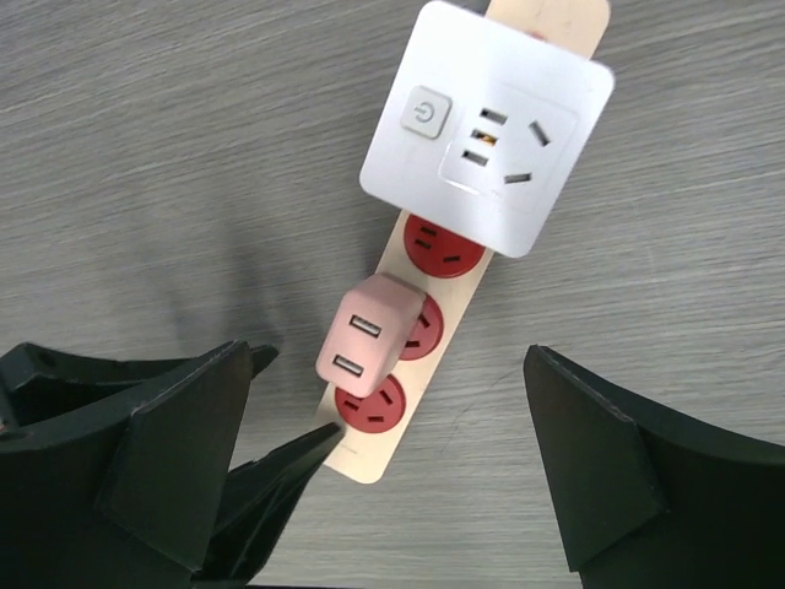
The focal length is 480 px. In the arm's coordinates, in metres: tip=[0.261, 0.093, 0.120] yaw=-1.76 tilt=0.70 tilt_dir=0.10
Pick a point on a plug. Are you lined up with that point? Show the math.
Plug: at (377, 313)
Spot straight below the gripper: (415, 315)
Gap right in the picture ~ -0.012 m
Gap up in the picture ~ 0.004 m
Picture right, in the arm's axes = (cos(yaw), sin(yaw)) = (cos(-1.76), sin(-1.76)) = (-0.188, -0.982)
Picture up, in the arm's axes = (-sin(yaw), cos(yaw)) = (0.982, -0.188)
Move = gap right * picture right + gap up * picture up = -0.012 * (-0.188, -0.982) + 0.004 * (0.982, -0.188) = (0.006, 0.011) m
Goal = tip + move = (0.261, 0.093) + (0.006, 0.011) = (0.267, 0.104) m
Distance to move = sqrt(0.006**2 + 0.011**2) = 0.013 m
Lined up (within 0.02 m)? 0.013 < 0.02, so yes
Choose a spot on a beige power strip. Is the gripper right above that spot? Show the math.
Beige power strip: at (573, 25)
Spot straight below the gripper: (415, 315)
Gap right in the picture ~ 0.055 m
Gap up in the picture ~ 0.112 m
Picture right, in the arm's axes = (cos(yaw), sin(yaw)) = (cos(-1.76), sin(-1.76)) = (-0.188, -0.982)
Picture up, in the arm's axes = (-sin(yaw), cos(yaw)) = (0.982, -0.188)
Move = gap right * picture right + gap up * picture up = 0.055 * (-0.188, -0.982) + 0.112 * (0.982, -0.188) = (0.100, -0.075) m
Goal = tip + move = (0.261, 0.093) + (0.100, -0.075) = (0.361, 0.018) m
Distance to move = sqrt(0.100**2 + (-0.075)**2) = 0.125 m
Lined up (within 0.02 m)? 0.125 >= 0.02, so no
